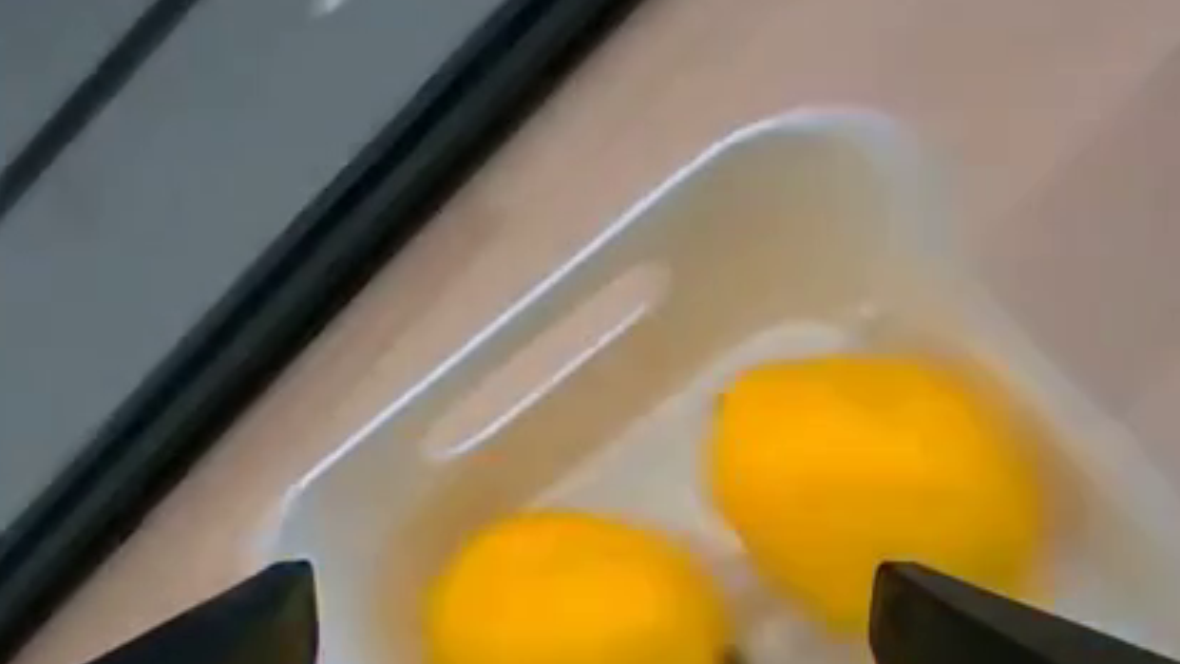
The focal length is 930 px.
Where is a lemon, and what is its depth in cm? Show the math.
Location: (870, 468)
Opposite edges: (725, 519), (1027, 449)
Span in pixels = sqrt((1027 - 725)**2 + (519 - 449)**2) = 310 px
Actual span ~ 5.5 cm
Depth = focal length * actual span / span in pixels = 930 * 5.5 / 310 = 16.5 cm
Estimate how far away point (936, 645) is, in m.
0.095
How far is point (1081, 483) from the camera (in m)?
0.201
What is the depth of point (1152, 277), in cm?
20.4
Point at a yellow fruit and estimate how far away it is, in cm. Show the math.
Location: (574, 611)
Opposite edges: (428, 635), (728, 635)
Span in pixels = 728 - 428 = 300 px
Actual span ~ 5.9 cm
Depth = focal length * actual span / span in pixels = 930 * 5.9 / 300 = 18.3 cm
